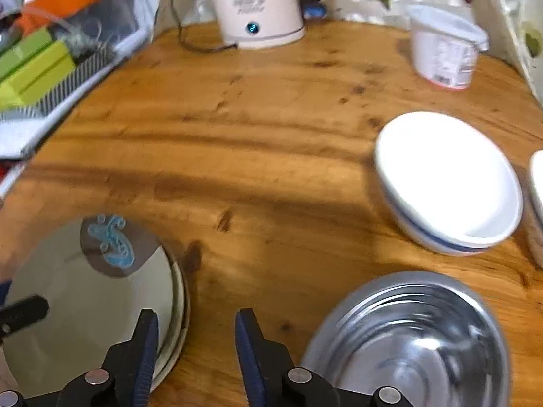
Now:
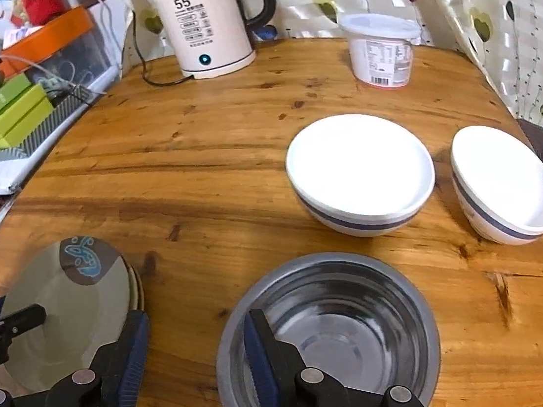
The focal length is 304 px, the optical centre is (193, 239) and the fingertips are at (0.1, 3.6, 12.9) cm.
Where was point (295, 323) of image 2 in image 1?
[370, 345]
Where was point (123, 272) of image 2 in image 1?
[165, 266]
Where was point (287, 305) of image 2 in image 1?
[366, 325]
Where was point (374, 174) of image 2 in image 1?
[455, 184]
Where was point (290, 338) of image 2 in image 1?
[362, 362]
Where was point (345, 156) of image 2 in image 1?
[430, 160]
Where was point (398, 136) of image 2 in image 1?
[484, 149]
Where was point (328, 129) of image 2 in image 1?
[415, 126]
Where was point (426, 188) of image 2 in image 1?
[513, 211]
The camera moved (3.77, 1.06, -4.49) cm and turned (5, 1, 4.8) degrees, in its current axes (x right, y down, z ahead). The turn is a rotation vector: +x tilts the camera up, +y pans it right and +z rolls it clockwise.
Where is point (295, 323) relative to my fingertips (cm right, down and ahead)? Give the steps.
In image 1: (370, 345)
Lens distortion: too large to triangulate
Depth by eye ≈ 18.7 cm
Right of the camera ≈ 6.7 cm
Down from the camera ≈ 5.6 cm
From the fingertips = (right, down, depth) − fingertips = (6.7, 5.6, 18.7) − (0.1, 3.6, 12.9) = (6.6, 2.0, 5.8) cm
Between the fingers? no
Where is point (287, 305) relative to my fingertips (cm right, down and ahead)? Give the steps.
In image 1: (366, 325)
Lens distortion: too large to triangulate
Depth by eye ≈ 18.3 cm
Right of the camera ≈ 5.9 cm
Down from the camera ≈ 4.2 cm
From the fingertips = (right, down, depth) − fingertips = (5.9, 4.2, 18.3) − (0.1, 3.6, 12.9) = (5.8, 0.6, 5.4) cm
Between the fingers? no
